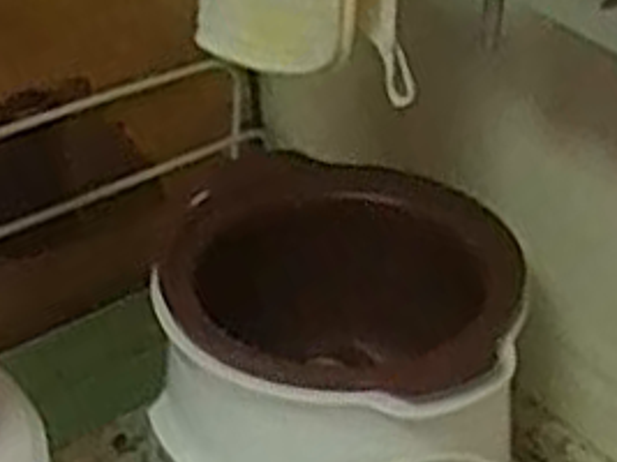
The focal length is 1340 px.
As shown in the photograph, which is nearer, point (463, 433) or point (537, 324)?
point (463, 433)

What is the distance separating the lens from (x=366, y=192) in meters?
0.78

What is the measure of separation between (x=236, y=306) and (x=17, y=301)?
22.4 centimetres

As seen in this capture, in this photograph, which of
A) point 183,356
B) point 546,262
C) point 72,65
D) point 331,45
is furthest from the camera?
point 72,65

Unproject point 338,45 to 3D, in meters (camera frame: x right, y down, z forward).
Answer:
(0.015, -0.088, 0.650)

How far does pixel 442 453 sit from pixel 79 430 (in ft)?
1.06

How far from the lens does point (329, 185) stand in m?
0.78

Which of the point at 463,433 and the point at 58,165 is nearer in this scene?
the point at 463,433

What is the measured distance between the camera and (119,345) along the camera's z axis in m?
0.94

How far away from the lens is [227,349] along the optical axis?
712mm

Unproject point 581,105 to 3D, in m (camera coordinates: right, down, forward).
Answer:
(0.157, -0.073, 0.770)

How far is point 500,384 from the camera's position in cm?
67.2

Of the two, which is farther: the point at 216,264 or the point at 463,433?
the point at 216,264

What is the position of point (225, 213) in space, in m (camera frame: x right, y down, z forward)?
(-0.047, -0.010, 0.787)

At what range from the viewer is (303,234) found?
2.569 feet

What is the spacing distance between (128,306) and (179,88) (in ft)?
0.51

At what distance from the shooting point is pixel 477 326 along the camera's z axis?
702 millimetres

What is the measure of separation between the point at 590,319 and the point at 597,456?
90mm

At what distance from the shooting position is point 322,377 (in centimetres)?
67.2

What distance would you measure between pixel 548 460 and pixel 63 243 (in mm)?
365

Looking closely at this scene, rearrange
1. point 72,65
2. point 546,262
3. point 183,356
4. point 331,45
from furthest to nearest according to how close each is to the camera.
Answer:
point 72,65 > point 546,262 > point 183,356 > point 331,45

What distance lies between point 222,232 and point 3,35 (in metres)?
0.22

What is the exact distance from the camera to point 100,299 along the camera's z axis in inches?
38.13
